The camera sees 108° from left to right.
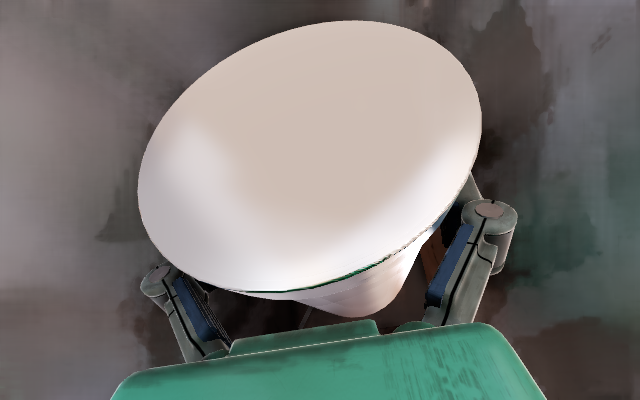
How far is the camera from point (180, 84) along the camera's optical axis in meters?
0.173

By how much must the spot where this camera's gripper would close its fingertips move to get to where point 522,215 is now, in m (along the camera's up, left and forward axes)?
(-0.009, -0.120, 0.011)

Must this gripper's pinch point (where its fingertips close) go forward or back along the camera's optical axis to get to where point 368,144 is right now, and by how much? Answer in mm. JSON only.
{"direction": "back", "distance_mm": 52}

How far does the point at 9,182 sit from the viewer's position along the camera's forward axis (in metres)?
0.091

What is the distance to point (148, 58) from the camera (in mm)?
145

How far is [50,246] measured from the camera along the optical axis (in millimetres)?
99

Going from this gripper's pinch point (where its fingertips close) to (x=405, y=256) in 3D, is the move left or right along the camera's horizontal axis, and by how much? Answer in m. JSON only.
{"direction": "right", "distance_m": 0.026}

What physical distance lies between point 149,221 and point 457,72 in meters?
0.118

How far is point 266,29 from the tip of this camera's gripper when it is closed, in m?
0.112

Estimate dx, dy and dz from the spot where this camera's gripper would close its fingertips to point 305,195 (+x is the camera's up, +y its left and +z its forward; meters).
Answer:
(0.002, 0.003, -0.056)

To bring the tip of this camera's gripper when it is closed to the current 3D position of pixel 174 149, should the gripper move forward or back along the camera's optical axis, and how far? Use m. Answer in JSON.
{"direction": "back", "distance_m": 0.031}

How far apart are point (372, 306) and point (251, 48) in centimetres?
18.0

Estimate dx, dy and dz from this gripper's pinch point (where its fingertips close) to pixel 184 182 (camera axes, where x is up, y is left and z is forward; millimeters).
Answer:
(7, 48, -41)

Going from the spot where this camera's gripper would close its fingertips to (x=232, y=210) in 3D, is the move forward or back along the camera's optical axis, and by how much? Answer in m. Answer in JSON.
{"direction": "back", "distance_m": 0.052}

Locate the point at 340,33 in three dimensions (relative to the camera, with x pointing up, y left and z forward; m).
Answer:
(0.078, -0.010, 0.110)

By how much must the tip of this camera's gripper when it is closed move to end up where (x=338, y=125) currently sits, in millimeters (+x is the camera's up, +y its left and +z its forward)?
(26, -8, -45)

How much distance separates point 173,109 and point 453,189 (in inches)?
4.81

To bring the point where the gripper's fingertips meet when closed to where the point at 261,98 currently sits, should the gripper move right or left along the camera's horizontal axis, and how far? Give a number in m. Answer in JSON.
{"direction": "left", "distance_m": 0.024}

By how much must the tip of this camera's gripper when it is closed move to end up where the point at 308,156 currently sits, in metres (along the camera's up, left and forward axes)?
(0.015, 0.003, -0.049)

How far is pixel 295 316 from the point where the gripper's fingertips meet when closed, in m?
0.319
